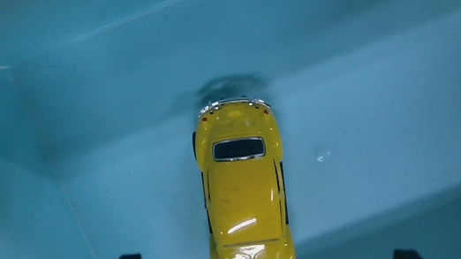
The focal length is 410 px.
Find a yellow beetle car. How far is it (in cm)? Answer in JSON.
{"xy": [236, 139], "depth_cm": 20.5}
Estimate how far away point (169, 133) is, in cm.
23.5
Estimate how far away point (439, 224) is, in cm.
24.4
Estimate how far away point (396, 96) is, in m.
0.232
